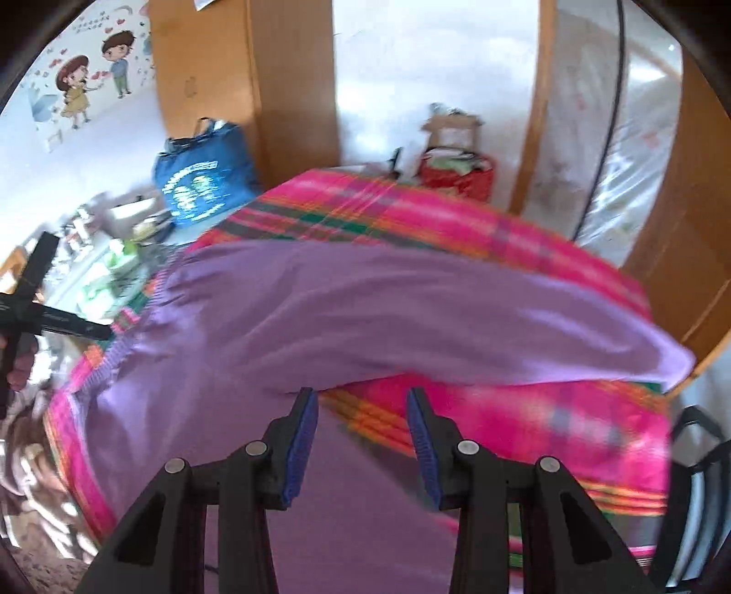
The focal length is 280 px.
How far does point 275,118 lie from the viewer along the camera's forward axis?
0.878 meters

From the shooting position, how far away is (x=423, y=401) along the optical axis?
4.08 inches

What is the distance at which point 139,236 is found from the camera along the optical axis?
2.128 feet

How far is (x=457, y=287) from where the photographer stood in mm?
305

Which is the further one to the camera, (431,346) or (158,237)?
(158,237)

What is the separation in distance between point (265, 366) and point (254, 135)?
1.038 metres

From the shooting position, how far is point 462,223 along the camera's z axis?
0.411 metres

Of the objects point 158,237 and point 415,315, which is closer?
point 415,315

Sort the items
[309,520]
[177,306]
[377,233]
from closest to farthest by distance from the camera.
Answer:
[309,520], [177,306], [377,233]

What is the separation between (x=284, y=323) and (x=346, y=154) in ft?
4.730

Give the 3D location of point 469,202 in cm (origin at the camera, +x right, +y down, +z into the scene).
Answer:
(19.8, -22.0, 45.9)

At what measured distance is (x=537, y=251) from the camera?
14.70 inches

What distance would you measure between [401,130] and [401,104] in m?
0.138

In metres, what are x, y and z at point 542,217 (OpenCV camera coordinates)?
(1.014, -0.584, 1.268)

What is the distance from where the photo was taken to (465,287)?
305mm

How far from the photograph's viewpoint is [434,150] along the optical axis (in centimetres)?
100.2

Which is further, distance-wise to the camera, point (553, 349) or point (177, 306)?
point (177, 306)

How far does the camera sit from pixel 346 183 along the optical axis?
51.2 centimetres

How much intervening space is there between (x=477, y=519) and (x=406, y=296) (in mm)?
255

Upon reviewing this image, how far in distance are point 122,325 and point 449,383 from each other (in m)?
0.436

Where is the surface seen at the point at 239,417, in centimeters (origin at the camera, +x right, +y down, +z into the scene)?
(-10.4, 8.1, 21.1)

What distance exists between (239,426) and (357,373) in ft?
0.369

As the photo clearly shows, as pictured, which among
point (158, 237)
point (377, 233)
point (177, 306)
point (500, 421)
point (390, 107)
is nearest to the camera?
point (500, 421)
